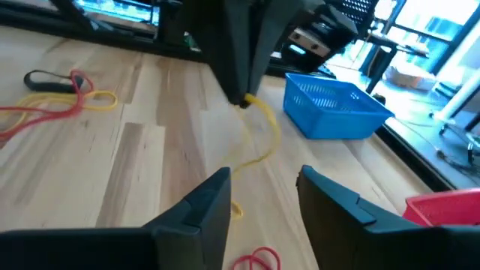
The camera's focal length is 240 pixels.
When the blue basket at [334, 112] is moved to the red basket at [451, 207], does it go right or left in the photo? right
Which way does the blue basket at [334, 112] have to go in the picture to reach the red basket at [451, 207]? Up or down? down
